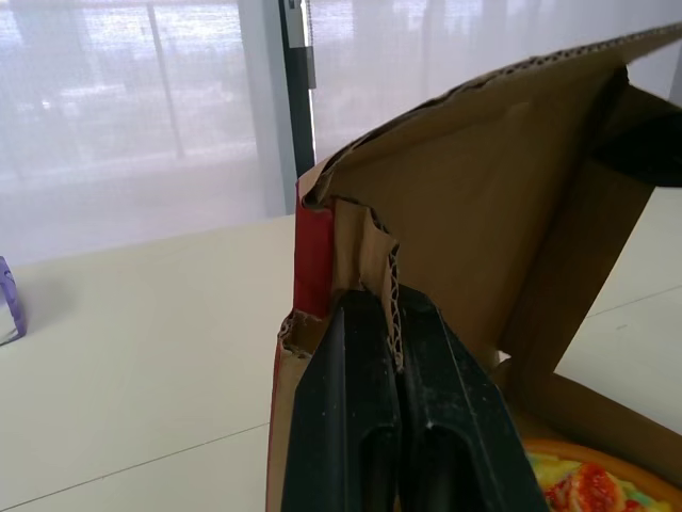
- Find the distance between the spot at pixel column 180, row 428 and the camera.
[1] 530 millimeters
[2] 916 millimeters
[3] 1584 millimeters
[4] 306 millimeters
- 4
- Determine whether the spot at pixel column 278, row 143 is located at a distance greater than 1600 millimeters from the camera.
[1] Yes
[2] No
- 2
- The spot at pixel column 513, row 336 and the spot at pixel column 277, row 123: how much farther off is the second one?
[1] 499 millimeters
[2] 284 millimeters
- 1
